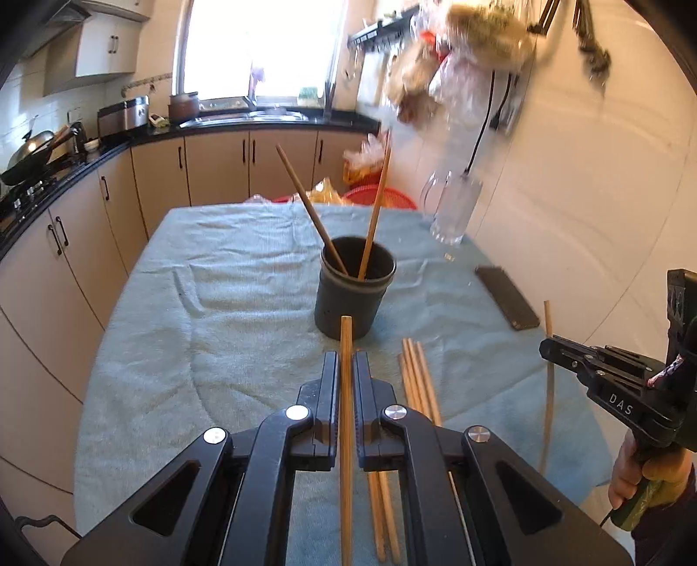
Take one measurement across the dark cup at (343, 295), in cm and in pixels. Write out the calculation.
True size ≈ 10.9 cm
Edge pixels: (327, 335), (363, 251)
Size in pixels = √((363 − 327)² + (335 − 251)²) = 91 px
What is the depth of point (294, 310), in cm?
34.6
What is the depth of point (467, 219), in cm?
53.8
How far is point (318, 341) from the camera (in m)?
0.314
